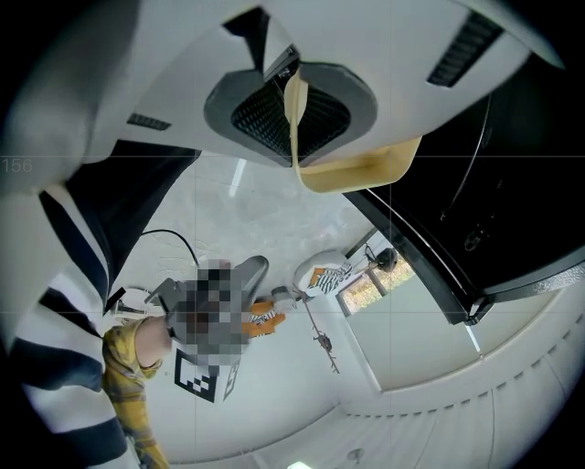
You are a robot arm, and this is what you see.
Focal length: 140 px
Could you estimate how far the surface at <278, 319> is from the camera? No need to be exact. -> 2.5 m
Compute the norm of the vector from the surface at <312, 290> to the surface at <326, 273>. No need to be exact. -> 0.5 m
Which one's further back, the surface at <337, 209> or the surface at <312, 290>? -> the surface at <312, 290>
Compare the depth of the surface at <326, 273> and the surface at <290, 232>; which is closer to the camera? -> the surface at <290, 232>
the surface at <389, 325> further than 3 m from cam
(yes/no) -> no
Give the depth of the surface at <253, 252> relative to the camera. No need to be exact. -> 1.5 m
